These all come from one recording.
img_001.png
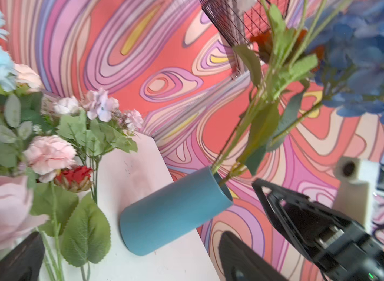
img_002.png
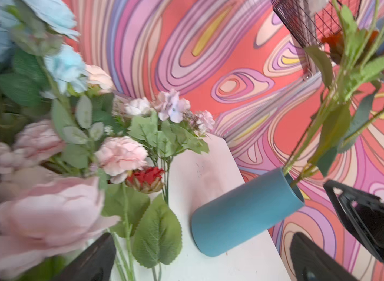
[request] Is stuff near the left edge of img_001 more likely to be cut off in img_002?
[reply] No.
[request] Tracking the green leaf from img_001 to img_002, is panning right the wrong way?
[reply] No.
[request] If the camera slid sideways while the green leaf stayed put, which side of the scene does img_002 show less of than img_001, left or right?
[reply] Right.
